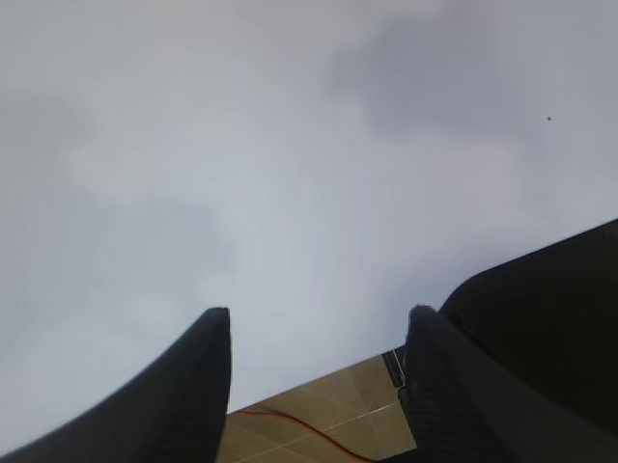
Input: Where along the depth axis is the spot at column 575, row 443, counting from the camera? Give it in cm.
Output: 6.5 cm
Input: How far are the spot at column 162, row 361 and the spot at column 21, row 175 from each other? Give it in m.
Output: 0.273 m
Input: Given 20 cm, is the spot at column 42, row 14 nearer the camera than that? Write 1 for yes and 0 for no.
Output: 0
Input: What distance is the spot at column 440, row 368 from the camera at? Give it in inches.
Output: 3.7 in
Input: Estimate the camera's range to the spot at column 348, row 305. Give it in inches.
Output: 11.7 in
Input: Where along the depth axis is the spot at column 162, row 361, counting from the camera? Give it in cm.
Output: 9.1 cm
